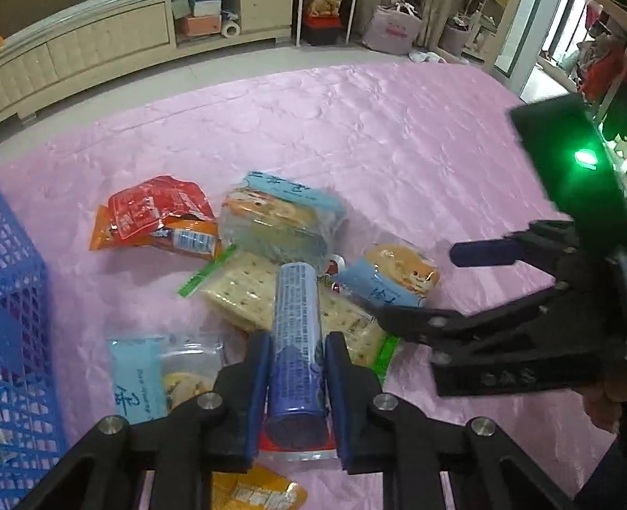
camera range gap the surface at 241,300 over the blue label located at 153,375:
36 millimeters
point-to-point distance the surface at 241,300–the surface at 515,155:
378 millimeters
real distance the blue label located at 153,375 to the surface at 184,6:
1501 millimeters
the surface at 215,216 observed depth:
248 millimeters
